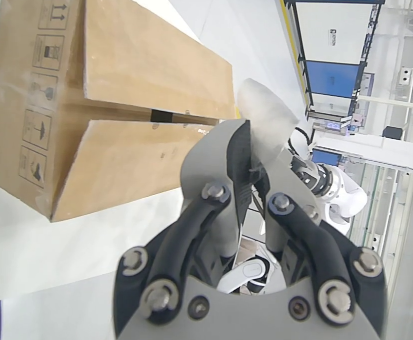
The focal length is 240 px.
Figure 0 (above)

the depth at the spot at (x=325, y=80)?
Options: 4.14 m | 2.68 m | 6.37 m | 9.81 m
4.14 m
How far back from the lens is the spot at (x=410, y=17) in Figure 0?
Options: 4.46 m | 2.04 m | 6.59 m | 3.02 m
4.46 m
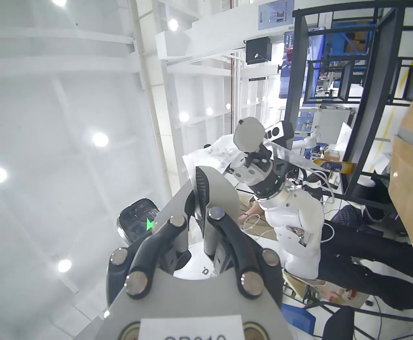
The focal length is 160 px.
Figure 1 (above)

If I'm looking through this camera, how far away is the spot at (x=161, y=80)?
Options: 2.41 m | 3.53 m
3.53 m
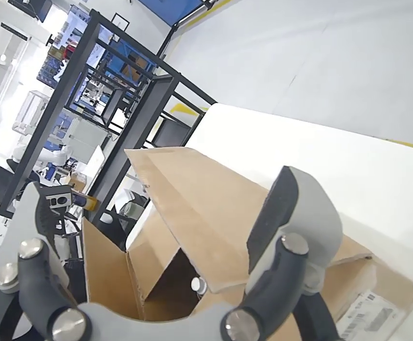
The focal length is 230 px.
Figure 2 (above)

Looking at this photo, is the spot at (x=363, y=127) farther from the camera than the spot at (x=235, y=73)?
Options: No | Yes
No
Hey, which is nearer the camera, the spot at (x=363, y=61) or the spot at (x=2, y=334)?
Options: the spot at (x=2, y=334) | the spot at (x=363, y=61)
the spot at (x=2, y=334)
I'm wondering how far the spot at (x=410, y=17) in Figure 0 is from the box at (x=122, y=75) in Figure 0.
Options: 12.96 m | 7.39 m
7.39 m
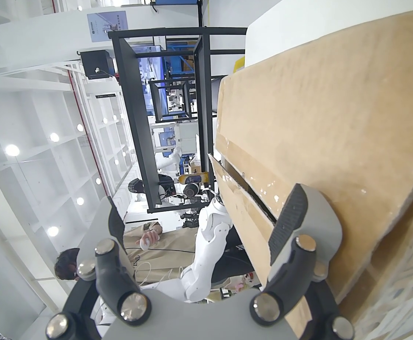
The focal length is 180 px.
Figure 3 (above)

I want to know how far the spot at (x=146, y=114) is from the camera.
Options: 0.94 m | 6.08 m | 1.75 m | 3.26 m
0.94 m
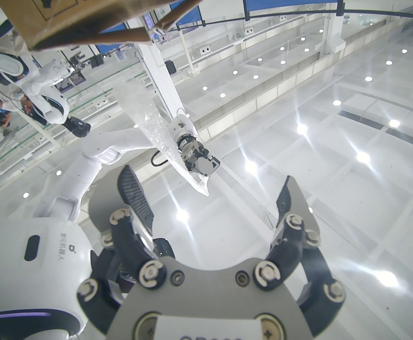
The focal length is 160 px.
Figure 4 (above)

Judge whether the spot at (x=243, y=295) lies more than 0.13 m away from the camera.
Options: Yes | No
No
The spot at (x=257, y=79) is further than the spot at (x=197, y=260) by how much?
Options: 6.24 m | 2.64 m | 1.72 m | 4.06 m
1.72 m
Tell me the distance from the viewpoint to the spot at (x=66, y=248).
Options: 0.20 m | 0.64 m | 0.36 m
0.36 m
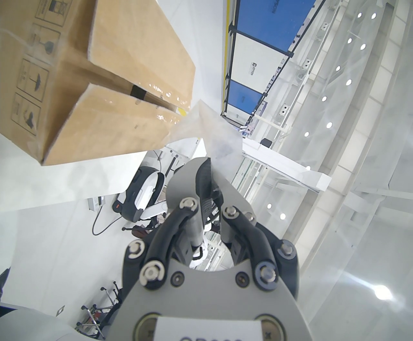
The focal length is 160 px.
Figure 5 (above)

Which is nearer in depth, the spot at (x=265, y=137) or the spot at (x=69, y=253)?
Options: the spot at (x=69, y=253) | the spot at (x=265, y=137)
the spot at (x=69, y=253)
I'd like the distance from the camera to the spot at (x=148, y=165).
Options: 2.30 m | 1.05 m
2.30 m
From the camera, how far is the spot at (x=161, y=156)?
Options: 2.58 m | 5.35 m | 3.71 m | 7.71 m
2.58 m
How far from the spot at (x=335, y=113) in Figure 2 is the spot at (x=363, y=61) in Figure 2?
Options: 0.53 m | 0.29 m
0.29 m
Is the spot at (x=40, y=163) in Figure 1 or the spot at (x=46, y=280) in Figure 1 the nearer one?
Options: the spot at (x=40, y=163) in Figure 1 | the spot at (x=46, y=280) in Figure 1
the spot at (x=40, y=163) in Figure 1
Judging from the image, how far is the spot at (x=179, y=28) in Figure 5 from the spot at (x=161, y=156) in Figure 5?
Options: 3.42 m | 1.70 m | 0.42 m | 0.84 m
1.70 m
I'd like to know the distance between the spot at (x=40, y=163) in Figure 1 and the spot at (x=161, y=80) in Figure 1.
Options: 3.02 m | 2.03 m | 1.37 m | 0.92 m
3.02 m
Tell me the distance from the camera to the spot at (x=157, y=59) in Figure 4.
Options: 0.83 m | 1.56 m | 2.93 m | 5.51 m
5.51 m
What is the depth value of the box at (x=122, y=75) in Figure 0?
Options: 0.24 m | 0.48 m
0.24 m
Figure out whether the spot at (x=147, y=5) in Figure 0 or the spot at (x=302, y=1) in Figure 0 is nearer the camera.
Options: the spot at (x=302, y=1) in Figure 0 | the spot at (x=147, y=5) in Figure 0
the spot at (x=147, y=5) in Figure 0
